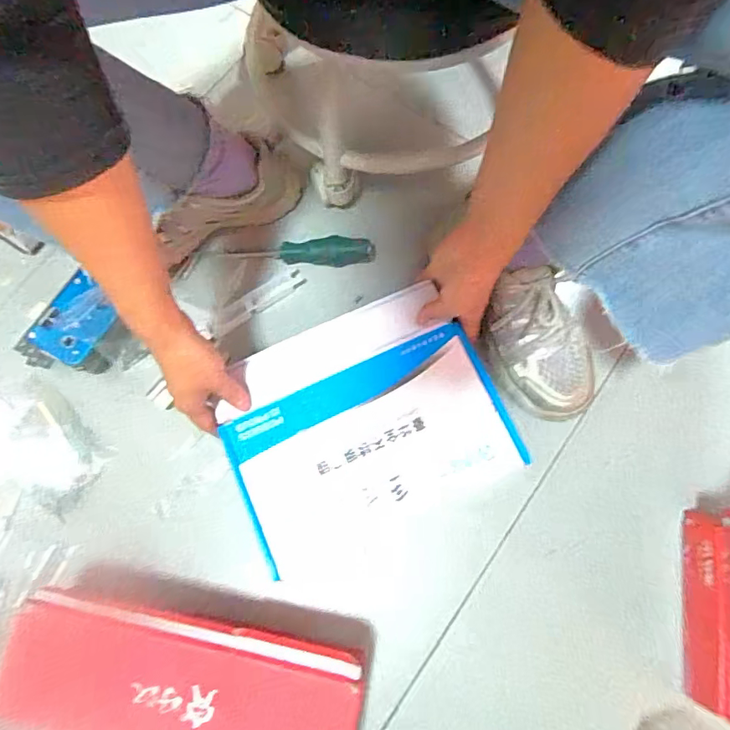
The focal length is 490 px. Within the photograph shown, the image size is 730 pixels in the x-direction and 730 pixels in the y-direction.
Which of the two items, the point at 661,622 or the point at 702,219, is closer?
the point at 702,219

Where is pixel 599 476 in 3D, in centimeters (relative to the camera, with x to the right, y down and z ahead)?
(23.7, 11.3, 49.7)

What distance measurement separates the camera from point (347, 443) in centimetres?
45.7

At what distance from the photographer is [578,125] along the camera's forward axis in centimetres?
28.5

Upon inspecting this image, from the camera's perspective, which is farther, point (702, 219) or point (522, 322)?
point (522, 322)

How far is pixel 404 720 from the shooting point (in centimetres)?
44.1

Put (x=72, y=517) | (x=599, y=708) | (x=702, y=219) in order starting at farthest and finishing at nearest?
(x=72, y=517)
(x=599, y=708)
(x=702, y=219)

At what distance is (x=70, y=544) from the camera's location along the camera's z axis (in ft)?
1.592

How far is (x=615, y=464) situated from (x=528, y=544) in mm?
122

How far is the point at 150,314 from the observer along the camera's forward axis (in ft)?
1.161

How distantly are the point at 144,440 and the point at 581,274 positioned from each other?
45.0 centimetres

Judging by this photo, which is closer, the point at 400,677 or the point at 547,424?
the point at 400,677

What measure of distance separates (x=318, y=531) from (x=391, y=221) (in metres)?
0.346

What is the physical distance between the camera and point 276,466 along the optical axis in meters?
0.452

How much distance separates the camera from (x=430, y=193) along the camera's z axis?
0.559 m

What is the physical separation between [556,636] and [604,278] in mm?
326

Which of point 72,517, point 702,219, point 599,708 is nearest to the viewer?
point 702,219

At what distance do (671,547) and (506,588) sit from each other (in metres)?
0.163

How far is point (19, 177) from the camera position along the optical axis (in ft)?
0.834

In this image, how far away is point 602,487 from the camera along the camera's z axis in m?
0.493

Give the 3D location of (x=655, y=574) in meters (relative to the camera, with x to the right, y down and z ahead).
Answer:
(0.271, 0.196, 0.462)

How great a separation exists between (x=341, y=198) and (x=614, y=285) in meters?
0.309

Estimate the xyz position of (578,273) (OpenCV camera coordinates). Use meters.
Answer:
(0.176, -0.076, 0.407)
